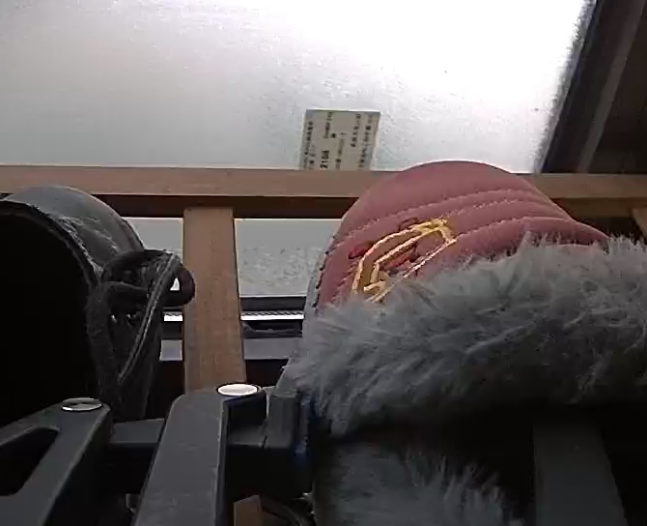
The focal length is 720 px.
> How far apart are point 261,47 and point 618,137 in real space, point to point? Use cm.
Approximately 20.0 cm
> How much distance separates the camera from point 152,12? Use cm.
Approximately 32.1 cm
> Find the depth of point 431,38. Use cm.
Approximately 35.0 cm
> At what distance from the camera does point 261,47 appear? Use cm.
Approximately 34.2 cm
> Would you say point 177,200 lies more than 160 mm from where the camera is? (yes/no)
Yes
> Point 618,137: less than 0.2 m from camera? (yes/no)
No
